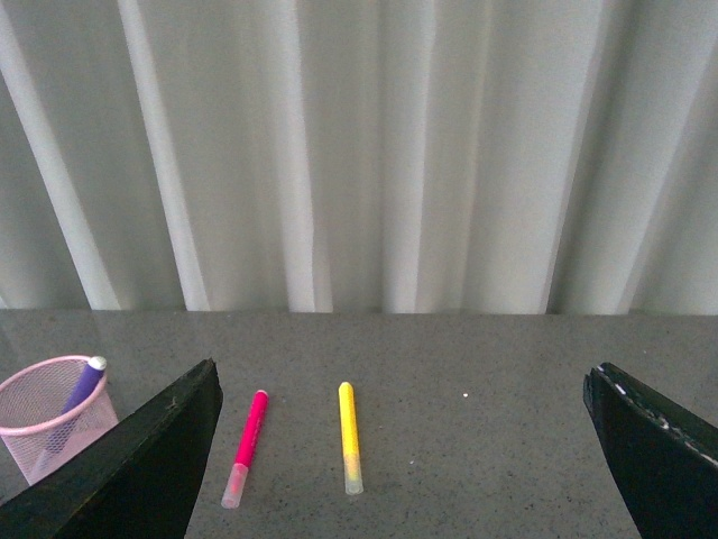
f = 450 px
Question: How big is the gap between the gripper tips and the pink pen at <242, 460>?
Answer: 36.7 cm.

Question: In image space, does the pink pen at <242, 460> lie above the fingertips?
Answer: No.

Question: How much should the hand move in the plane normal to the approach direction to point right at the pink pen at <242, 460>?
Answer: Left 11.7 cm; down 28.8 cm.

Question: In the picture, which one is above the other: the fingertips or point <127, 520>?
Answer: The fingertips.

